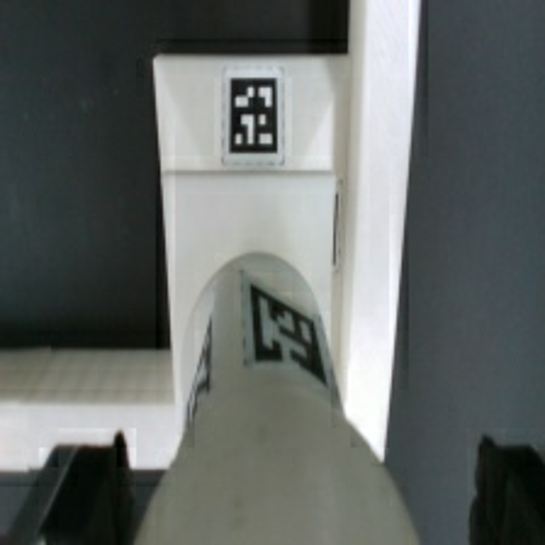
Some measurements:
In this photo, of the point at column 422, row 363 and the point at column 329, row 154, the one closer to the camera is the point at column 329, row 154.
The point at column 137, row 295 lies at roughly 19.8cm from the camera.
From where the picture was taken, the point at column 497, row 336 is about 20.9cm away.
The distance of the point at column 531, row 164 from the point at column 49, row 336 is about 24.9cm.
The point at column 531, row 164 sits 19.0cm from the camera.
